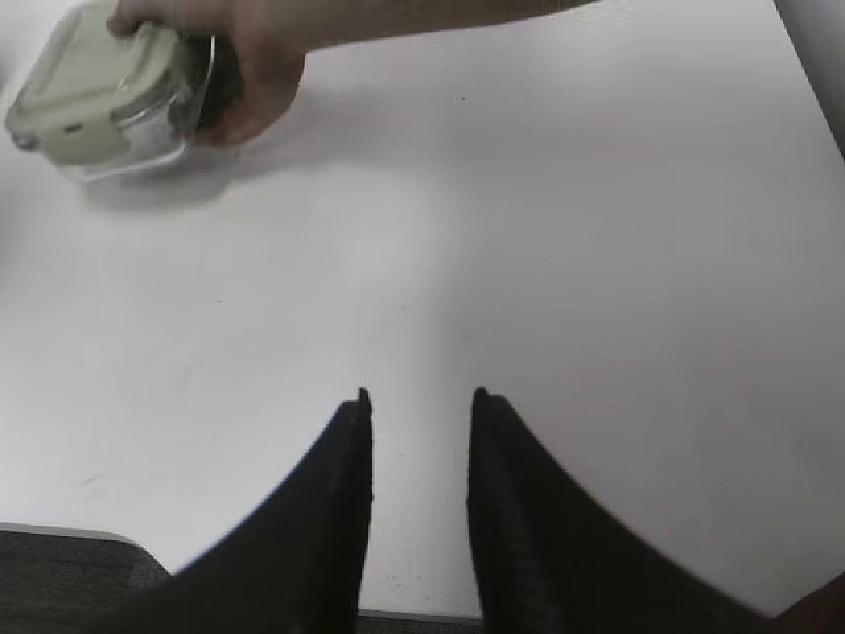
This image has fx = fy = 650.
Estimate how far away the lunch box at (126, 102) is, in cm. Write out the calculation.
Actual size ≈ 11.2 cm
Edge pixels: (33, 66), (194, 129)
Size in pixels = sqrt((194 - 33)^2 + (129 - 66)^2) = 173 px
Depth = focal length * actual size / size in pixels = 650 * 11.2 / 173 = 42.1 cm
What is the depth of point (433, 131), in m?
0.504
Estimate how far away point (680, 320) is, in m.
0.402
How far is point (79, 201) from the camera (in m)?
0.457
